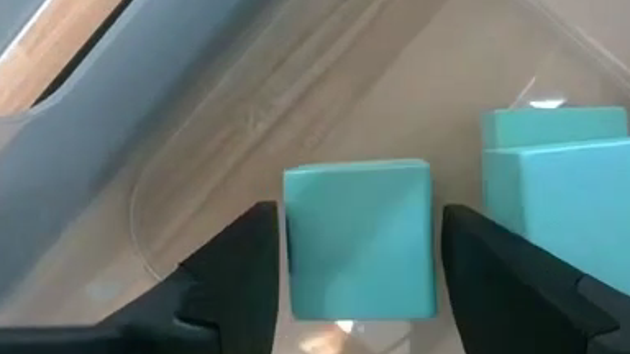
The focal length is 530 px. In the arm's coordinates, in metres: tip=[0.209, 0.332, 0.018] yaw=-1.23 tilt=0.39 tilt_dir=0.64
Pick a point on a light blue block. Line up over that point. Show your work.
Light blue block: at (599, 199)
Spot straight below the gripper: (377, 232)
Offset right in the picture ≈ 0.036 m
Offset up in the picture ≈ 0.009 m
Picture right, in the arm's axes = (cos(yaw), sin(yaw)) = (cos(-1.23), sin(-1.23)) = (0.334, -0.942)
Picture up, in the arm's axes = (-sin(yaw), cos(yaw)) = (0.942, 0.334)
Move = offset right · picture right + offset up · picture up = 0.036 · (0.334, -0.942) + 0.009 · (0.942, 0.334) = (0.021, -0.031) m
Goal = tip + move = (0.209, 0.332) + (0.021, -0.031) = (0.230, 0.301) m
Distance to move = √(0.021² + (-0.031)²) = 0.037 m
Lined up already (within 0.02 m)? 0.037 ≥ 0.02, so no
